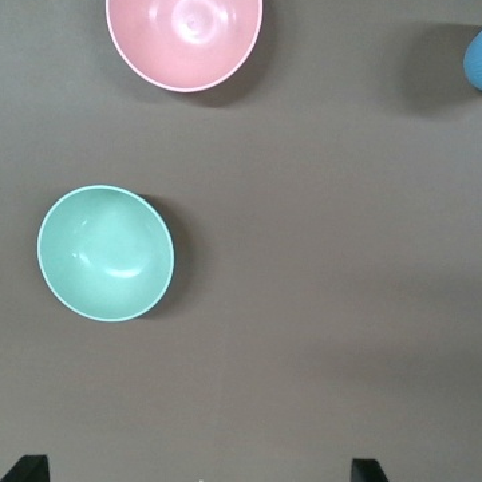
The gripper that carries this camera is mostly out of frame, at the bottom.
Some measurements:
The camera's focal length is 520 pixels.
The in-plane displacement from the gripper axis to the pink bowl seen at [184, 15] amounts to 37 mm left and 270 mm up.
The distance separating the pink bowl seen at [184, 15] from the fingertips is 444 mm.
